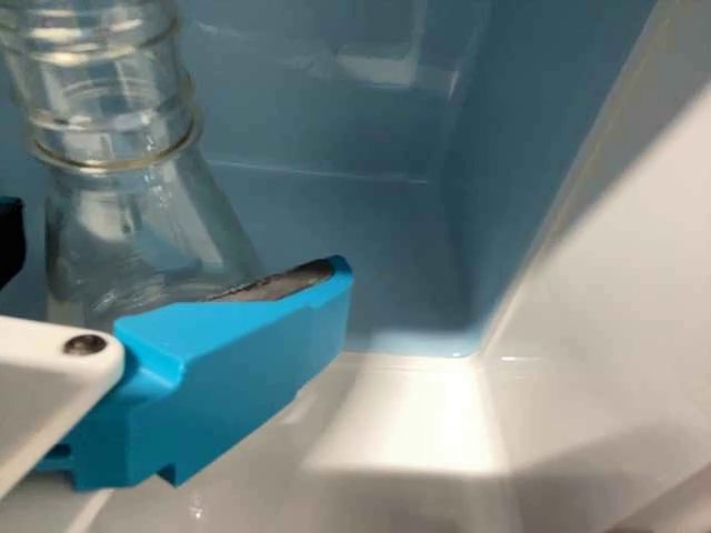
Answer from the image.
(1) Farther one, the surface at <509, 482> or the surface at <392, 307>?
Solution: The surface at <392, 307> is the more distant one.
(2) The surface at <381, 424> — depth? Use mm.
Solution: I'd estimate 197 millimeters.
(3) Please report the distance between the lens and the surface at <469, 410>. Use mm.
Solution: 203 millimeters.
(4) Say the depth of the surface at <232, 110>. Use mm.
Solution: 271 millimeters or so.
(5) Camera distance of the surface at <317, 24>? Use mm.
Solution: It's roughly 242 millimeters from the lens.
